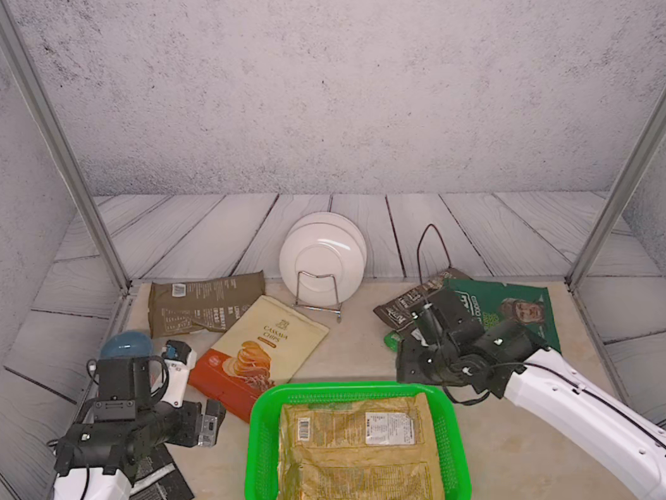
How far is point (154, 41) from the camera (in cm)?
84.5
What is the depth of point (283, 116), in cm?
94.6
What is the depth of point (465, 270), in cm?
124.8
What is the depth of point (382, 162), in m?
1.019
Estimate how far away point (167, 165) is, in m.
1.026
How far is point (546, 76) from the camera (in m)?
0.886
